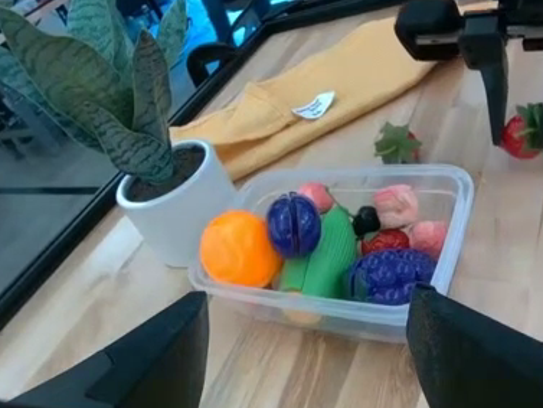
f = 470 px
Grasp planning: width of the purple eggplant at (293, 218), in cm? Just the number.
3.1

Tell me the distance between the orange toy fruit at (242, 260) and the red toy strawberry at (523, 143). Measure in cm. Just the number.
20.9

